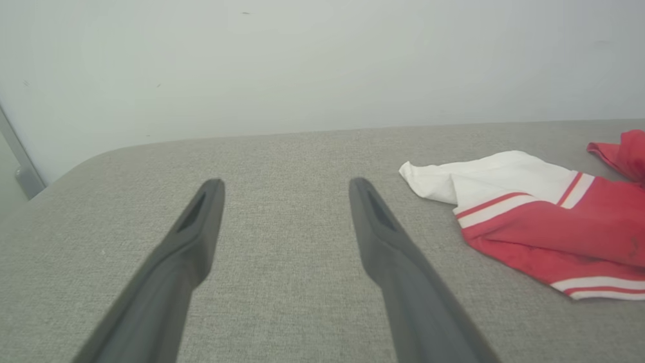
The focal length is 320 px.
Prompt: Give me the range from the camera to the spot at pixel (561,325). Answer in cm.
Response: 20.3

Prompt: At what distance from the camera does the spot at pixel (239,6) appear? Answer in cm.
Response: 54.0

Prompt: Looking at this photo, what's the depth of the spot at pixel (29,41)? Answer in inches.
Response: 22.2

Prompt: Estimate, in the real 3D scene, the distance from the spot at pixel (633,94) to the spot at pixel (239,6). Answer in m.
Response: 0.791

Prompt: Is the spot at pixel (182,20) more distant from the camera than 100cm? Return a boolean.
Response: false

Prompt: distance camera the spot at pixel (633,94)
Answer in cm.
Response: 63.4

